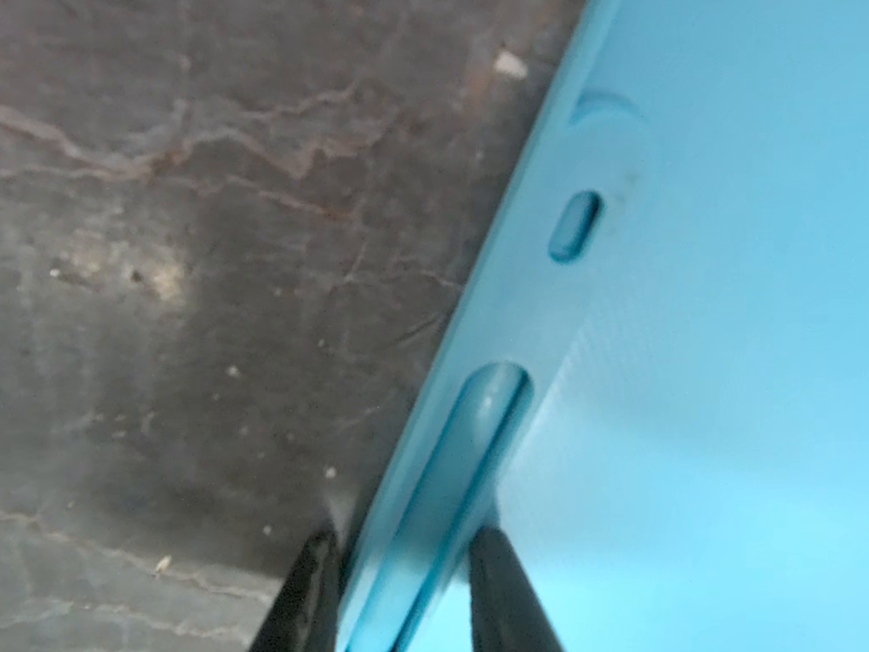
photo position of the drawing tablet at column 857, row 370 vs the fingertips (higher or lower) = higher
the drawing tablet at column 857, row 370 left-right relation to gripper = right
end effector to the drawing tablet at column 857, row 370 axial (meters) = 0.006
